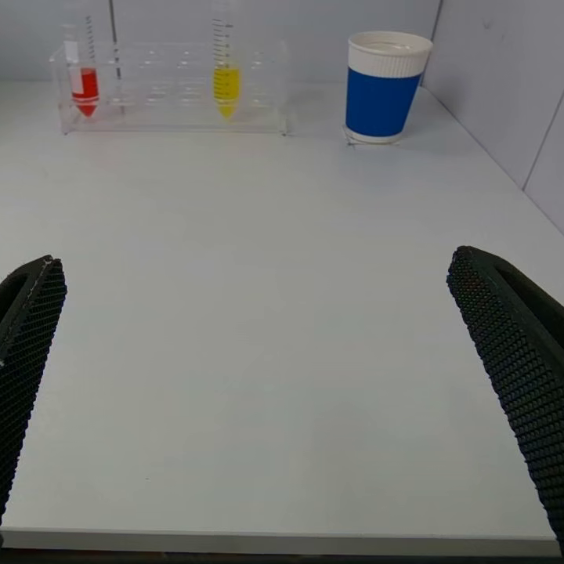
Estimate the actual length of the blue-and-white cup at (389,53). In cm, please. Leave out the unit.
10.9
